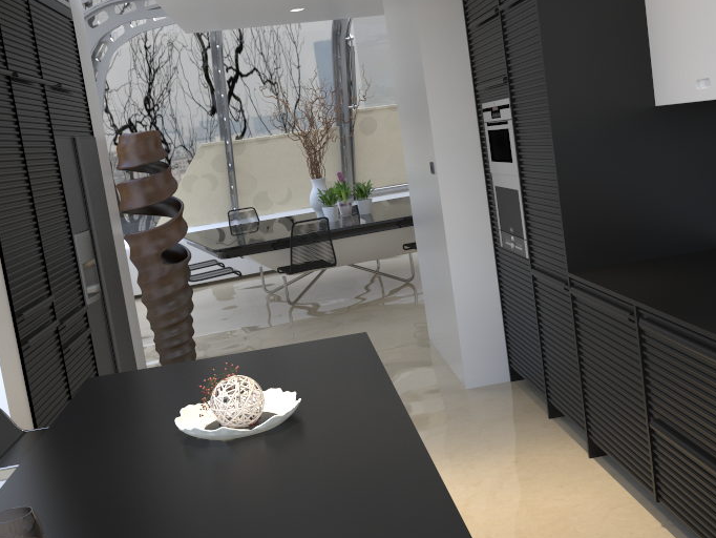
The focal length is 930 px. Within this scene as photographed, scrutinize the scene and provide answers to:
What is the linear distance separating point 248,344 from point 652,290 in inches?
191

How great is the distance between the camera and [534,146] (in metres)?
4.27

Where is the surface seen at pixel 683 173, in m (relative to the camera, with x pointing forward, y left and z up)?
(4.04, -1.44, 0.42)

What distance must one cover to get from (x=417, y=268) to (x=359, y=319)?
2.59 meters

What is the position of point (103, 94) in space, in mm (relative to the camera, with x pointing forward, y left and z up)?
(10891, 2940, 2024)

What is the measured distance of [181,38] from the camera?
36.4 feet

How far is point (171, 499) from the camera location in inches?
80.2

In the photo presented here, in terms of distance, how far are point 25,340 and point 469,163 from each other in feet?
8.56

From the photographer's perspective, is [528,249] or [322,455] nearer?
[322,455]

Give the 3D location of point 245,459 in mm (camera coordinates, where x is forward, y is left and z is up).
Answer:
(2222, 266, -450)

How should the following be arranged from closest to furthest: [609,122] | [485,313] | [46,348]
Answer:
[609,122] < [46,348] < [485,313]

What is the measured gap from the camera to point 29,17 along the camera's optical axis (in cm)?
502

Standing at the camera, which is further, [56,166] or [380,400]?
[56,166]

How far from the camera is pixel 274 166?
12.1 meters

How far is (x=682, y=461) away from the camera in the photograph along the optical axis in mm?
3120

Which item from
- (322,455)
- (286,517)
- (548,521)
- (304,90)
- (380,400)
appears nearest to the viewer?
(286,517)

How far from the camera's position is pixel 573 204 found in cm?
401

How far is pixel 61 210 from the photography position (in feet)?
16.7

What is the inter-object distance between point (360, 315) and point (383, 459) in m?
6.22

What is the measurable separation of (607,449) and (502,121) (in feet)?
5.82

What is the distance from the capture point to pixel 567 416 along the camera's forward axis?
14.6 feet

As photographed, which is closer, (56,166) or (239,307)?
(56,166)

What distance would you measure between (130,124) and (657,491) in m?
9.22
